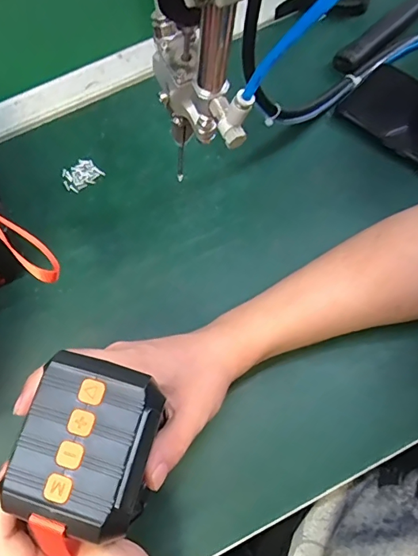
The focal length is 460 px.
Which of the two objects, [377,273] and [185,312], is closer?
[377,273]

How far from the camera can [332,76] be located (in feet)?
1.62

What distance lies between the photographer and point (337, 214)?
1.410 feet

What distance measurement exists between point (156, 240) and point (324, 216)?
14.8cm

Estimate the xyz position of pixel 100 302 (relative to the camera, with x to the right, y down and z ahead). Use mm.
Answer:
(-90, 20, 369)

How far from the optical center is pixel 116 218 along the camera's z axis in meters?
0.40

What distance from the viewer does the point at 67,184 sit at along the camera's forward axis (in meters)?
0.41

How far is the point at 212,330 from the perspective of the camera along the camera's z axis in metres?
0.32

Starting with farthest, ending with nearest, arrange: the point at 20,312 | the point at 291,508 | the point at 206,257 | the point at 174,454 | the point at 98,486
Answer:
the point at 206,257 > the point at 20,312 > the point at 291,508 > the point at 174,454 > the point at 98,486

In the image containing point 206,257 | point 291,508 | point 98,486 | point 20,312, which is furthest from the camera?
point 206,257

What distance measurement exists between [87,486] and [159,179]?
30.0 cm

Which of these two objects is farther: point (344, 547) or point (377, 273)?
point (344, 547)

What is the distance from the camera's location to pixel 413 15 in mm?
521

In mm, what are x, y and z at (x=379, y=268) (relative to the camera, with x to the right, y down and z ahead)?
(112, -4, 335)

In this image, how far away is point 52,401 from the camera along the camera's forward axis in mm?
188

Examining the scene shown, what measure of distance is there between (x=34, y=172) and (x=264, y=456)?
0.31 meters

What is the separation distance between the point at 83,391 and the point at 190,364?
10.9cm

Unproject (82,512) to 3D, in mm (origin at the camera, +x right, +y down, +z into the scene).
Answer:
(-51, 94, 170)

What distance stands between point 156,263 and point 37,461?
223 millimetres

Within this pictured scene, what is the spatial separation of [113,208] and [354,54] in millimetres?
272

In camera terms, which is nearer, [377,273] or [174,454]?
[174,454]

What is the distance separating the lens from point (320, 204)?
1.410 ft

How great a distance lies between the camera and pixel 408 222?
0.35 meters
